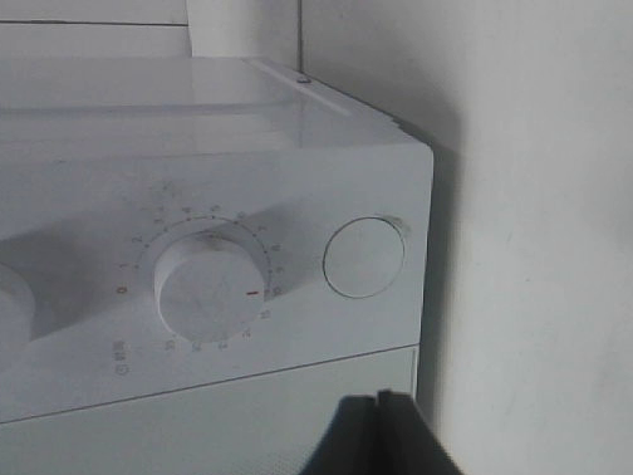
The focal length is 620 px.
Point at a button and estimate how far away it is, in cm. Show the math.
Position in the image: (363, 258)
Edge pixels: (324, 258), (405, 258)
Span in pixels = 405 − 324 = 81 px
Real span ≈ 3.5 cm
Distance from the camera = focal length × real span / span in pixels = 620 × 3.5 / 81 = 26.8 cm
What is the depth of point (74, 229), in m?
0.209
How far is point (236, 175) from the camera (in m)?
0.223
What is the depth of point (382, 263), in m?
0.258
